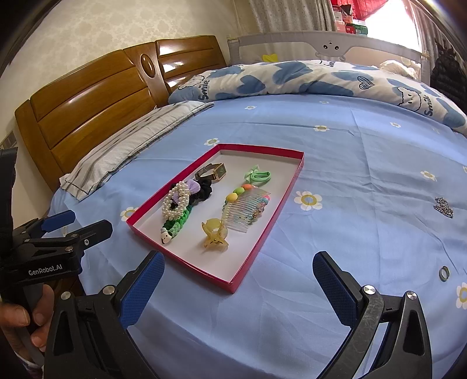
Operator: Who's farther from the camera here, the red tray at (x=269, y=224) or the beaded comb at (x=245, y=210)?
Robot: the beaded comb
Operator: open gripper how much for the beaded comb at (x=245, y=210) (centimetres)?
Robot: 5.7 cm
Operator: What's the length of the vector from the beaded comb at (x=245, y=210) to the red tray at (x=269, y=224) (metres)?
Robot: 0.049 m
